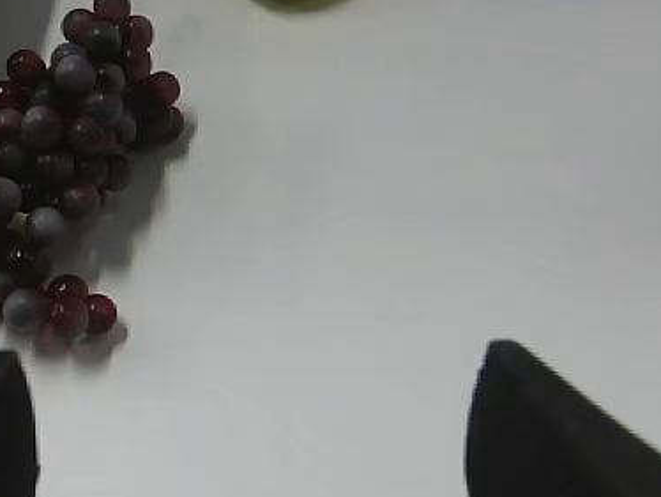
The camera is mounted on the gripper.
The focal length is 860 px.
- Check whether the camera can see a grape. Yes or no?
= yes
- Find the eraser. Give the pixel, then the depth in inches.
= no eraser in view
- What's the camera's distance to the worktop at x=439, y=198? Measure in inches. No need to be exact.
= 18
